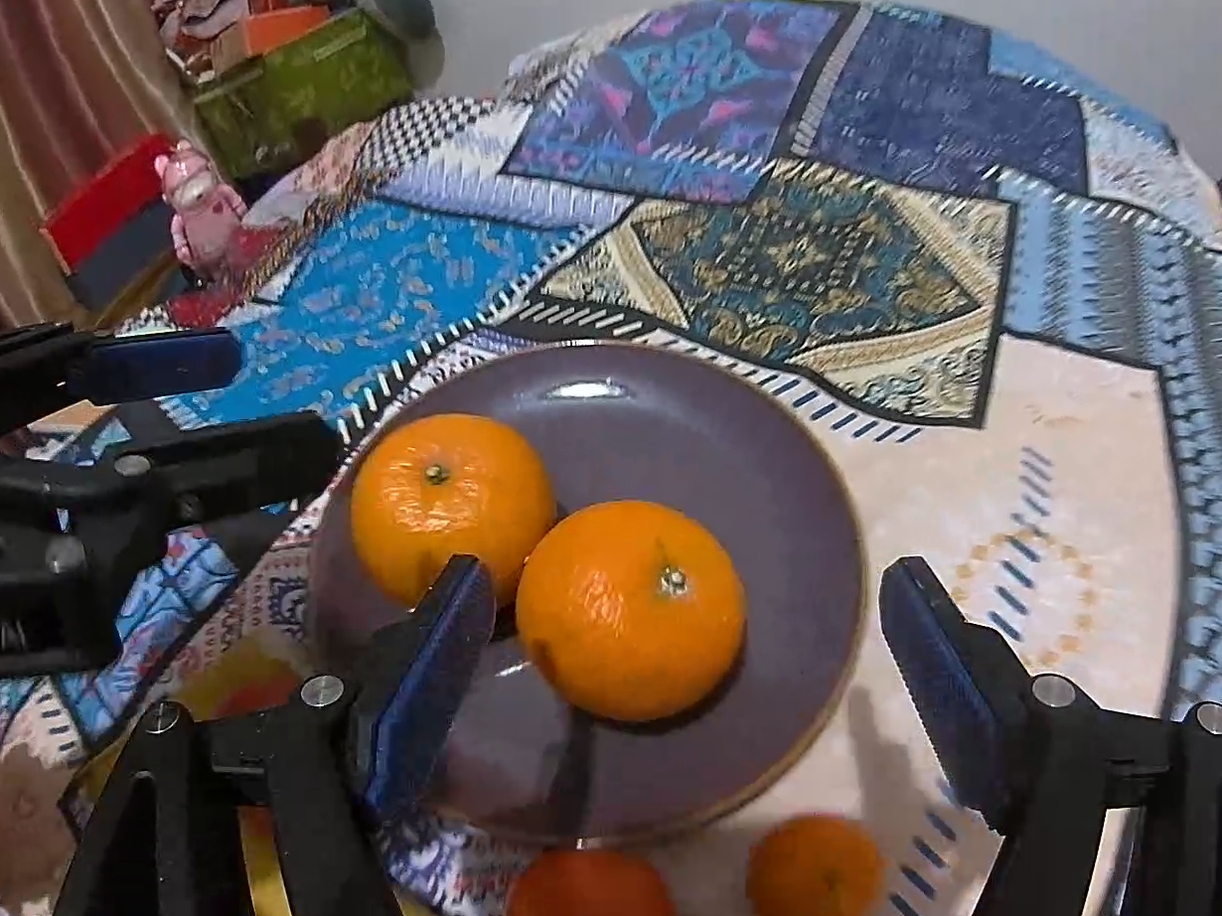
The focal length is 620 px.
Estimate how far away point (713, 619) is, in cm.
15.9
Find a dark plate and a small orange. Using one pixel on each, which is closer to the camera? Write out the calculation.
Dark plate: at (654, 424), depth ≈ 24.7 cm
Small orange: at (632, 599), depth ≈ 15.2 cm
Depths: 15.2 < 24.7
Answer: small orange
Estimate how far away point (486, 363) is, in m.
0.256
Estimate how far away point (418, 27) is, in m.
1.231
